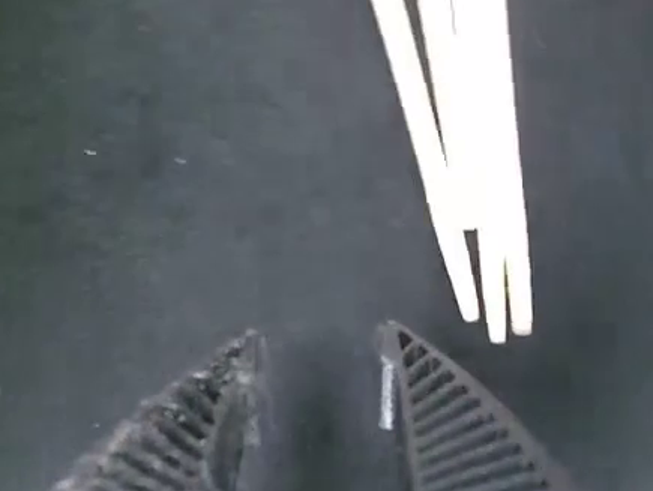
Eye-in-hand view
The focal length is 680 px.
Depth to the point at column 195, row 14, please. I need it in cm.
14.5 cm.
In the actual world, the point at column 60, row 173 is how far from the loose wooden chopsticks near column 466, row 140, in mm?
90 mm.
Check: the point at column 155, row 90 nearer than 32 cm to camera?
Yep.
